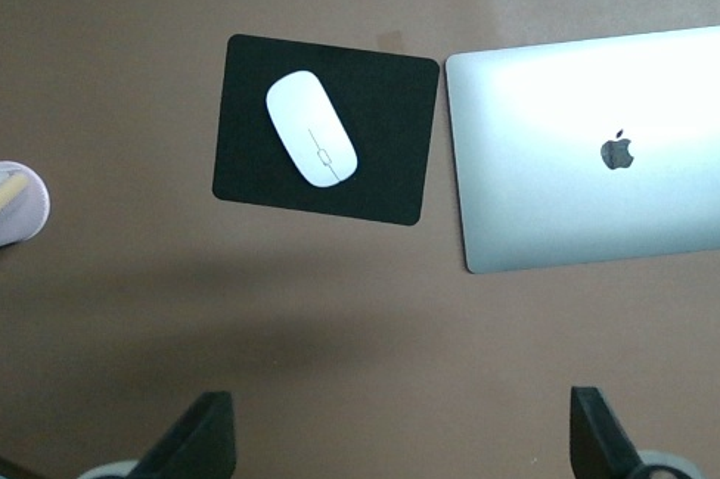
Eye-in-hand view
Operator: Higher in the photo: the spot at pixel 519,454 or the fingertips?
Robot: the fingertips
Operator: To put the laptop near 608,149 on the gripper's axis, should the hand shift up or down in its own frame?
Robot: up
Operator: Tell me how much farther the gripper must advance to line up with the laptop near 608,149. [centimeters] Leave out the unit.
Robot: 38.7
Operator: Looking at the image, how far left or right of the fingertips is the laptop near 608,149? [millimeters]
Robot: 169 to the right
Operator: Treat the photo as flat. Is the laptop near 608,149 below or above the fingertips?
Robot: above
